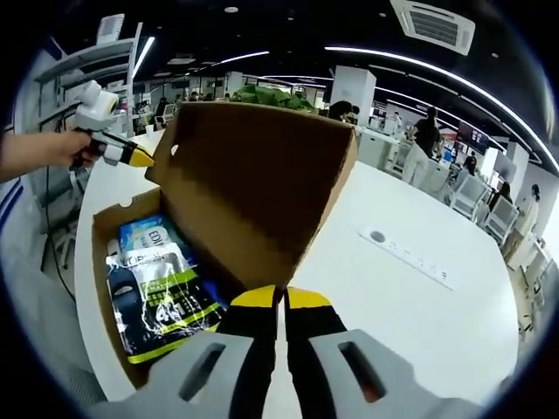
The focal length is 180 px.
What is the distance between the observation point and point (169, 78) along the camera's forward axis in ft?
14.195

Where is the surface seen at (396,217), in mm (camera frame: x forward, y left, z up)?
(473, -350, -35)

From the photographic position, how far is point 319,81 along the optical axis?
199.52 inches

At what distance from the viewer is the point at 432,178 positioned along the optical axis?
192.5 cm

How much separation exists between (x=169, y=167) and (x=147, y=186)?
0.294 m

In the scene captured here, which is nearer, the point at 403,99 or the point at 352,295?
the point at 352,295

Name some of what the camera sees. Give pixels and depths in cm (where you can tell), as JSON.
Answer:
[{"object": "brown cardboard shoe box", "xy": [101, 234]}, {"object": "blue packet", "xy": [145, 234], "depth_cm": 25.8}, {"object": "table", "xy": [419, 323]}, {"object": "flat white strip", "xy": [410, 254], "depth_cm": 34.4}]

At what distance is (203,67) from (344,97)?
4.906 meters

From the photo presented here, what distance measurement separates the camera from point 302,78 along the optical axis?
206.74 inches

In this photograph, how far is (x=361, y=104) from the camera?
4.326 metres

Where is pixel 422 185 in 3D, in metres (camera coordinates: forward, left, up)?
(2.047, -2.026, 0.296)

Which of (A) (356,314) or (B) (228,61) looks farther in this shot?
(B) (228,61)

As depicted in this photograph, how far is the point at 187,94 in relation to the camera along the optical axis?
4.993m

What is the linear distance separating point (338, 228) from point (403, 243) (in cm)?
18.1

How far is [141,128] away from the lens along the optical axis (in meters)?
3.590

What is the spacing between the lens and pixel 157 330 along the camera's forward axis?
11.6 centimetres

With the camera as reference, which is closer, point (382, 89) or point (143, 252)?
point (143, 252)

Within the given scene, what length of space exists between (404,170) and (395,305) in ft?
8.409
